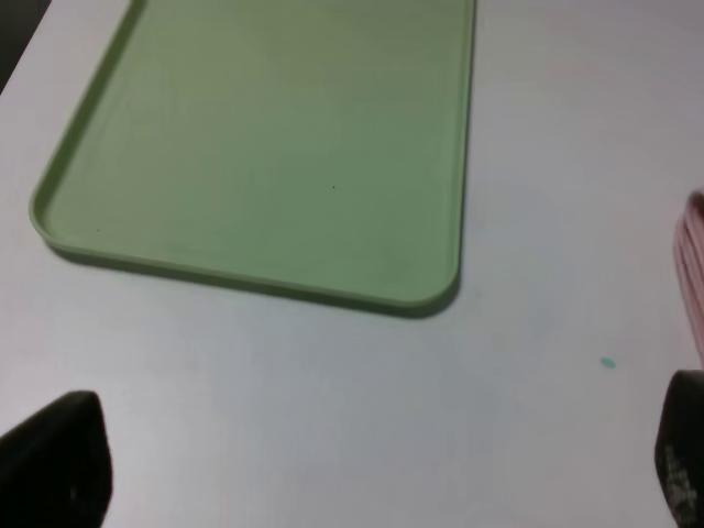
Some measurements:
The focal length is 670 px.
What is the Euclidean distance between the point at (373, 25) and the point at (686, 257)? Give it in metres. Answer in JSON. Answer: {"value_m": 0.296}
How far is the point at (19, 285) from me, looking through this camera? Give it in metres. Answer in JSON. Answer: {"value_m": 0.389}
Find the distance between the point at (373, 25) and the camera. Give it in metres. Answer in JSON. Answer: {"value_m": 0.543}
